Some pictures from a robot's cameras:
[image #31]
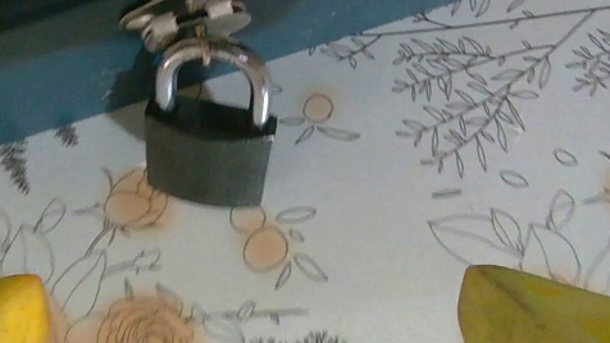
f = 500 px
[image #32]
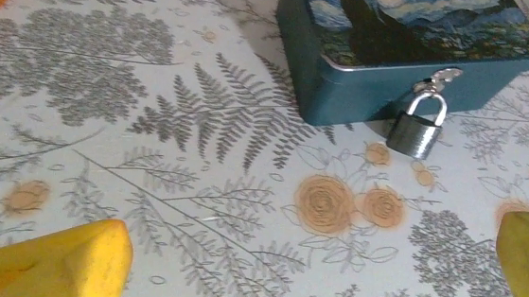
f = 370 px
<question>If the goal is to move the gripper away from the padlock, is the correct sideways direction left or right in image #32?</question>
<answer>left</answer>
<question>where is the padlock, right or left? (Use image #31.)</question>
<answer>left</answer>
